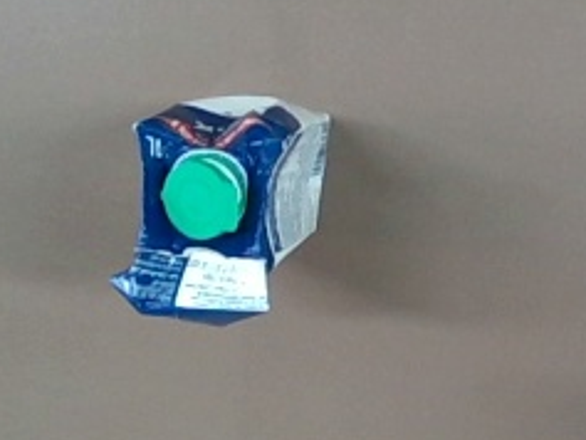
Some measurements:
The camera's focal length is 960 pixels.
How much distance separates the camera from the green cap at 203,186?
35.8 cm
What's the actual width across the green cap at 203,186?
3.2 cm
